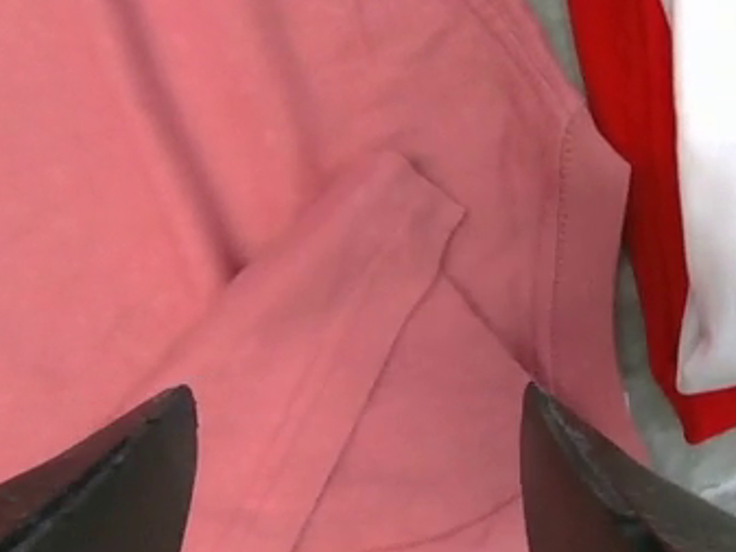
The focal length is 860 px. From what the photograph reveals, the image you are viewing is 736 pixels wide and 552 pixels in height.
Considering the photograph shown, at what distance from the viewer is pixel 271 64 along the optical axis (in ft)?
0.918

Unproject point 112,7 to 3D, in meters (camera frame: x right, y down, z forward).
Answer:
(-0.081, -0.085, 0.275)

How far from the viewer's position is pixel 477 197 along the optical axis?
285 mm

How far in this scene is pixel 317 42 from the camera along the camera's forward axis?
0.924 feet

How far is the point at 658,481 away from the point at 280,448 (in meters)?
0.191

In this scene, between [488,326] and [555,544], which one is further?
[488,326]

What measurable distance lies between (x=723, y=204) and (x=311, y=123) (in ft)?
0.423

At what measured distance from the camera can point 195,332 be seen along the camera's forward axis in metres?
0.275

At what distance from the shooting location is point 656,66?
0.271m

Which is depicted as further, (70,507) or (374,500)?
(374,500)

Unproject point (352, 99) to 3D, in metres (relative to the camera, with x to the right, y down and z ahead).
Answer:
(-0.005, -0.057, 0.282)

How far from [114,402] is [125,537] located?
0.563 ft

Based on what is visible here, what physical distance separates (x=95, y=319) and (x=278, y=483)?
0.258ft

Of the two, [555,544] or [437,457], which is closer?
[555,544]

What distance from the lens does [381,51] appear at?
0.283m

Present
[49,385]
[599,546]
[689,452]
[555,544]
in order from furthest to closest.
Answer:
1. [689,452]
2. [49,385]
3. [555,544]
4. [599,546]

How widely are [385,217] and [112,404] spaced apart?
0.106 meters

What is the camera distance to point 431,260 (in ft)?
0.929

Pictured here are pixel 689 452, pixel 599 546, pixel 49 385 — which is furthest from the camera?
pixel 689 452

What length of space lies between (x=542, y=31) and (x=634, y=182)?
0.058m

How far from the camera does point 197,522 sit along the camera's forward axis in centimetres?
27.5

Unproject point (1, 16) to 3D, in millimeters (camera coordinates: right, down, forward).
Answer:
(-115, -81, 272)

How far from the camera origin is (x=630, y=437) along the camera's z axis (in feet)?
0.936
